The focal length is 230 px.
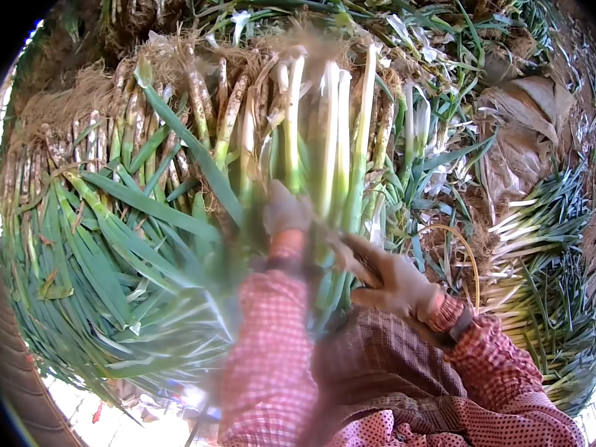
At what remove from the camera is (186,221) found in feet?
1.510

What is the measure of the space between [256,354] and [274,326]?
1.76 inches

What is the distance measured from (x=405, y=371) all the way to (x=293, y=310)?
0.846ft

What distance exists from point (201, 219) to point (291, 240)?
232mm

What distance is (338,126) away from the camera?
43.6 cm

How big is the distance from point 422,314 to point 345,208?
0.823 ft

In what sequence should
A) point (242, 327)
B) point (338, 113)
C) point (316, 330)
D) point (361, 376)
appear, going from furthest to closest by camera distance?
point (316, 330) > point (338, 113) > point (361, 376) > point (242, 327)

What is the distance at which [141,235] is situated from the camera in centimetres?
42.9

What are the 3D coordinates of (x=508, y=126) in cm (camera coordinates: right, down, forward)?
(89.9, -45.3, 60.6)

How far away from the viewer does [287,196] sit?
412mm

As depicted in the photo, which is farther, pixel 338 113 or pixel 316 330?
pixel 316 330

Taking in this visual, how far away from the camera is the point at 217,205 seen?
449 millimetres

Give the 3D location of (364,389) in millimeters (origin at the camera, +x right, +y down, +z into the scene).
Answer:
(115, 301, 324)

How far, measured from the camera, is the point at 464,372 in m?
0.212

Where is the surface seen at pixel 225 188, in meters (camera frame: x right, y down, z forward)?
(-0.151, -0.072, 0.454)

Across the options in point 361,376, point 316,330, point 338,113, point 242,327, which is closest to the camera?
point 242,327

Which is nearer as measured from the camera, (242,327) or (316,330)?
(242,327)

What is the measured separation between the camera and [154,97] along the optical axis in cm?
36.9

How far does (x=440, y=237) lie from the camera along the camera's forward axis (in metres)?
0.825

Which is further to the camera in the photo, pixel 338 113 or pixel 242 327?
pixel 338 113

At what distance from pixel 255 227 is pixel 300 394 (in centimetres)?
36.5

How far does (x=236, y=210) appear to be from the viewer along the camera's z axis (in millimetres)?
465

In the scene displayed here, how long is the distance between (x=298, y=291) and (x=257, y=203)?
9.93 inches
